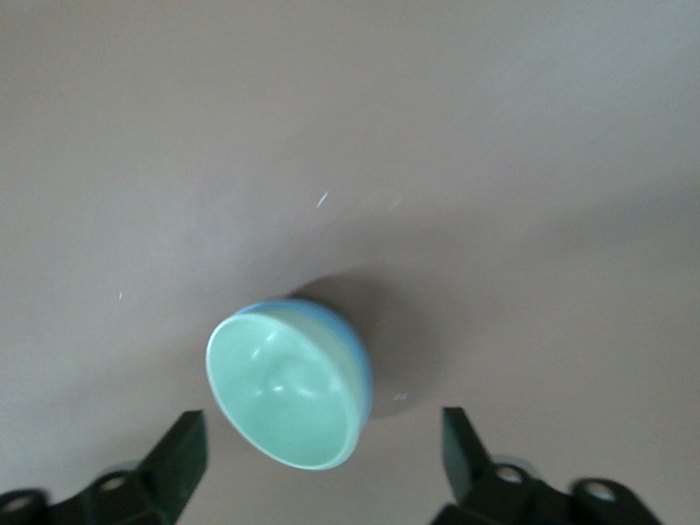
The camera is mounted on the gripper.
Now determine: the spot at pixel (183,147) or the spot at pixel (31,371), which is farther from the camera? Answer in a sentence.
Measured from the camera, the farther of the spot at pixel (183,147) and the spot at pixel (31,371) is the spot at pixel (31,371).

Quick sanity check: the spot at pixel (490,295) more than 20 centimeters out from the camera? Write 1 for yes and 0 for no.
1

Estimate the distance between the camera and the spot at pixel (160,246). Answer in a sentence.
Measured from the camera, the spot at pixel (160,246) is 39.0 centimeters away.

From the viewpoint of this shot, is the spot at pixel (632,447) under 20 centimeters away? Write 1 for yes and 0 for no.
0

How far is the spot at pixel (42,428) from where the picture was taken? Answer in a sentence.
The z-distance from the camera to the spot at pixel (42,428) is 49.7 centimeters.

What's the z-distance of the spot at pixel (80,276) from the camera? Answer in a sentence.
The distance from the camera to the spot at pixel (80,276) is 42.4 centimeters.

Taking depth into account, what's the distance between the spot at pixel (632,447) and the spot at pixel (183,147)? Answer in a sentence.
As the crow flies, the spot at pixel (632,447) to the spot at pixel (183,147) is 43.5 centimeters.

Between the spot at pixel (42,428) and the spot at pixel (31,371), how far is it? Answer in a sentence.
A string stretched from the spot at pixel (31,371) to the spot at pixel (42,428) would measure 7.4 centimeters.

